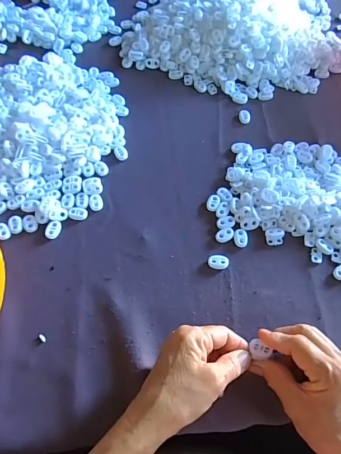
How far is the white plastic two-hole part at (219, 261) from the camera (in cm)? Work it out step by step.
Endpoints: (207, 262), (229, 262)
Real size ≈ 2.4 cm
Size in the image = 229 - 207 = 22 px
Focal length ≈ 360 px
Depth = focal length * real size / size in the image = 360 * 2.4 / 22 = 39.3 cm
